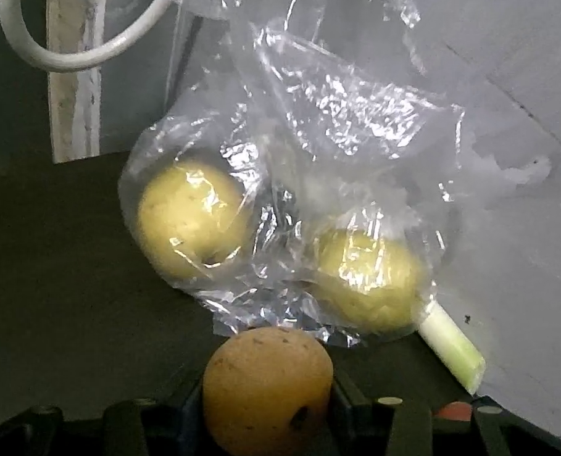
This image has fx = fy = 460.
Input: What's the length of the vector from pixel column 519, row 175 to the round orange-brown fruit at pixel column 266, row 394?
Output: 6.6 inches
Input: The round orange-brown fruit at pixel column 266, row 394 and pixel column 482, row 165: which of them is farther from the lens?
Output: Pixel column 482, row 165
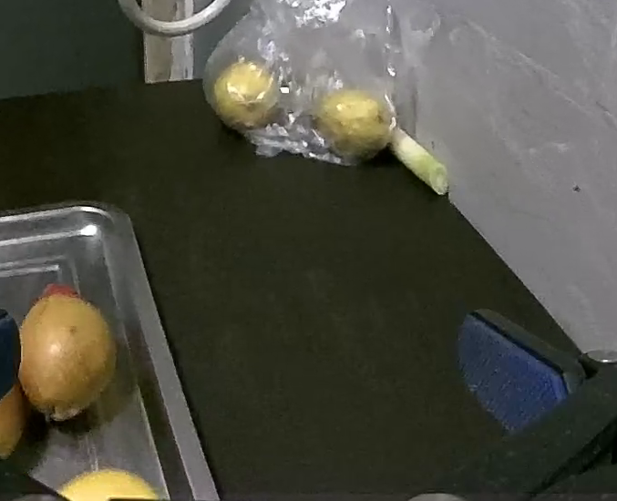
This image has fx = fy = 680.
Input: What's the length of the vector from the black table at pixel column 323, row 254 to pixel column 328, row 103?
Output: 5.8 inches
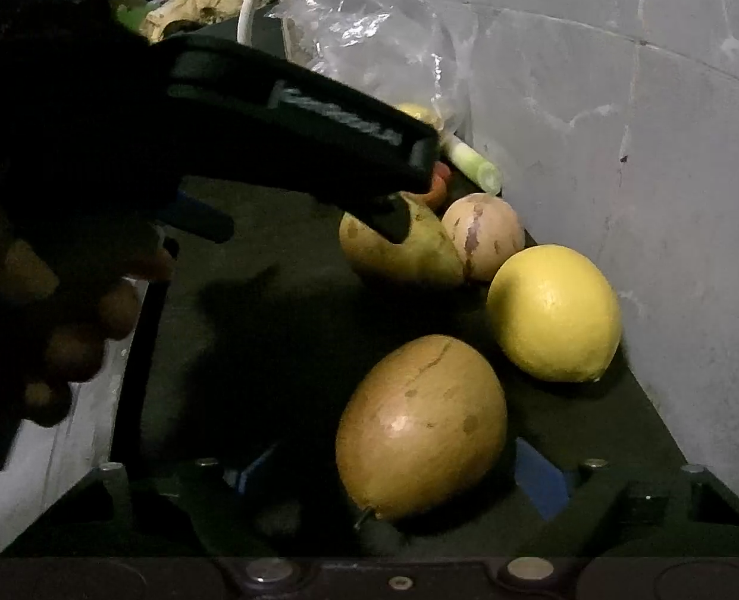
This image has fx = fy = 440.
Input: What's the length of the vector from the tan fruit at pixel column 423, row 427 to pixel column 395, row 214?
Output: 3.3 inches
